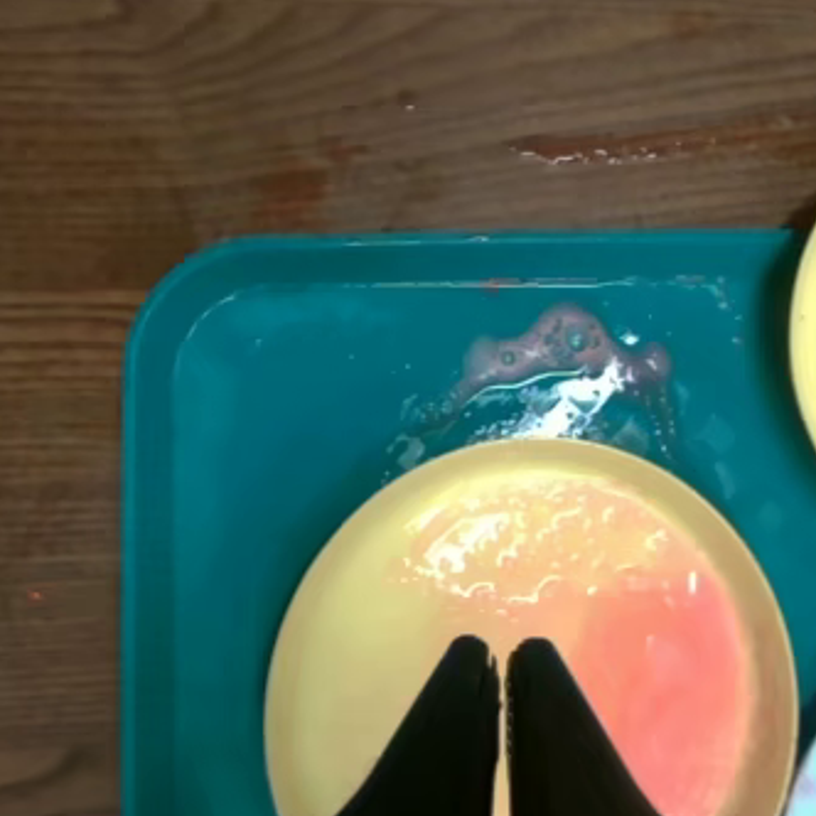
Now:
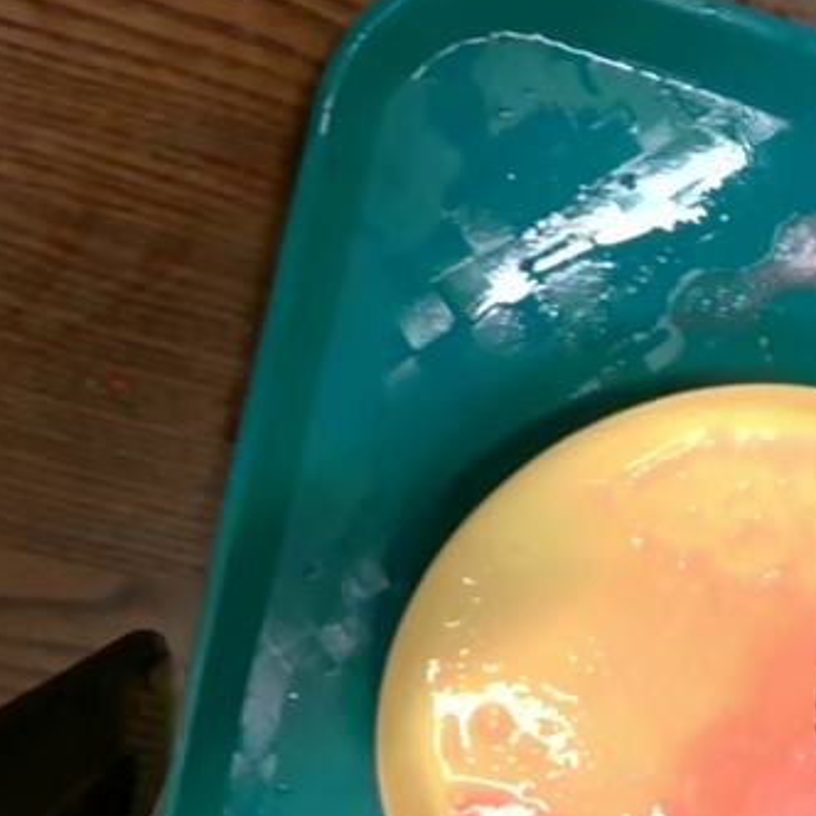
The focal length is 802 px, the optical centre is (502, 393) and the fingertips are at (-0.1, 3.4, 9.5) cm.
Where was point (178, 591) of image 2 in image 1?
[109, 744]
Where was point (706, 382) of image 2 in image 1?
[431, 460]
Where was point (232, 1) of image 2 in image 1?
[65, 327]
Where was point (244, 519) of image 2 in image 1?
[141, 661]
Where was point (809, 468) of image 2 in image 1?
[542, 497]
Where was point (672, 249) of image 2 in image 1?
[391, 386]
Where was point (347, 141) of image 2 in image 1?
[152, 386]
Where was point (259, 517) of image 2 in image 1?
[151, 659]
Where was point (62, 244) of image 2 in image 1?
out of view
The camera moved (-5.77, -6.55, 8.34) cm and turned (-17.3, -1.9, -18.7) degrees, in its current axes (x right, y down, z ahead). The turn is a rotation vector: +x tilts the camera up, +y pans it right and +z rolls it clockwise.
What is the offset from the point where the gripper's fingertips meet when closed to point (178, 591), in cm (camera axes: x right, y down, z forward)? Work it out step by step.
Same point in image 1: (109, 744)
Lens distortion: small
Without the rotation = (109, 744) rotated by (17.3, 1.9, 18.7) degrees = (115, 357)
Shift in y = 357 - 591 = -234 px
Pixels from centre = 357 - 393 = -36 px
Depth = (focal length * move down - pixels from centre * move ahead) / shift = (802 * (-6.55) - (-36) * 8.34) / (-234) = (-5253.1 - (-300.24)) / (-234) = -4952.86 / (-234) = 21.2 cm
Right of the camera = (x - centre x) * depth / focal length = (178 - 502) * 21.2 / 802 = -8.6 cm
Down from the camera = (y - centre y) * depth / focal length = (591 - 393) * 21.2 / 802 = 5.2 cm
Offset = (right, down, depth) - fingertips = (-8.6, 5.2, 21.2) - (-0.1, 3.4, 9.5) = (-8.5, 1.8, 11.7) cm
Between the fingers? no
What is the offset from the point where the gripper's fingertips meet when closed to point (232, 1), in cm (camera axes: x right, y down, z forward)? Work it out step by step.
Same point in image 1: (65, 327)
Lens distortion: small
Without the rotation = (65, 327) rotated by (17.3, 1.9, 18.7) degrees = (145, -73)
Shift in x = 145 - 232 = -87 px
Pixels from centre = 145 - 502 = -357 px
Depth = (focal length * move right - pixels from centre * move ahead) / shift = (802 * (-5.77) - (-357) * 8.34) / (-87) = (-4627.54 - (-2977.38)) / (-87) = -1650.16 / (-87) = 19.0 cm
Right of the camera ~ -6.5 cm
Down from the camera ~ -9.4 cm
Offset = (right, down, depth) - fingertips = (-6.5, -9.4, 19.0) - (-0.1, 3.4, 9.5) = (-6.4, -12.8, 9.5) cm
Between the fingers? no
